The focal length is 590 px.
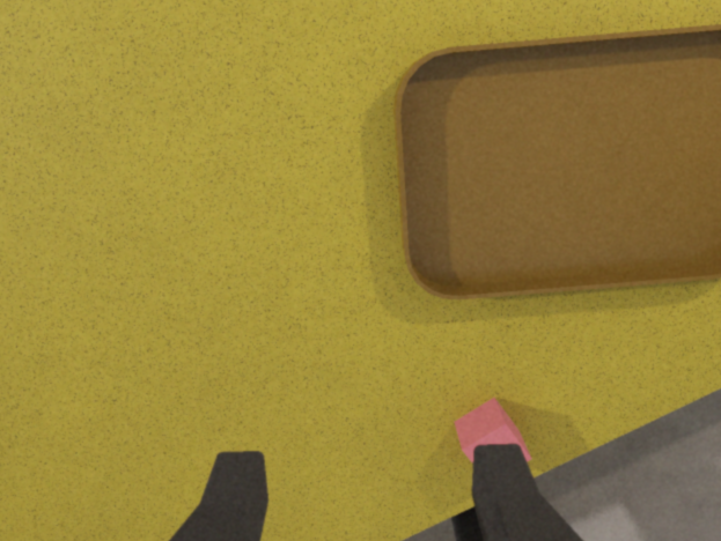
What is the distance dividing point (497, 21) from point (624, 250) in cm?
17.5

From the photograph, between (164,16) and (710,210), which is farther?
(710,210)

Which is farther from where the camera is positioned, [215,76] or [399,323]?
[399,323]

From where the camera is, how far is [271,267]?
0.41 meters

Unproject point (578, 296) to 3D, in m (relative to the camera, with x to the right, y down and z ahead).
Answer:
(0.156, 0.019, 0.420)

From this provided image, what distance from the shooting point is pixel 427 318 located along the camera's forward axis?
16.75 inches

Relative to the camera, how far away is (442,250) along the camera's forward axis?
16.00 inches

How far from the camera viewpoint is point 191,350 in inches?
17.04

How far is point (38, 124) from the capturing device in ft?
1.26

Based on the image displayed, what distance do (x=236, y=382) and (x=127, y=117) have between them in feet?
0.65

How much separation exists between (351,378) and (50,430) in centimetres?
23.4

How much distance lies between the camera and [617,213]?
1.307ft

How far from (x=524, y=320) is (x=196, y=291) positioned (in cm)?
23.6

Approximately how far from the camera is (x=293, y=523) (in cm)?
48.1

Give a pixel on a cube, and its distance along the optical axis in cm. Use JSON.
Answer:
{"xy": [487, 429], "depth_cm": 41.8}

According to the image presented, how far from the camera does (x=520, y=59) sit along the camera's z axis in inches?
14.50

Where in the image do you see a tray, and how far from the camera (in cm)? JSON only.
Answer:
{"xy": [590, 160], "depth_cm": 38.7}

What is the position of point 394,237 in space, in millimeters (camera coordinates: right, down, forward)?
(23, -23, 407)
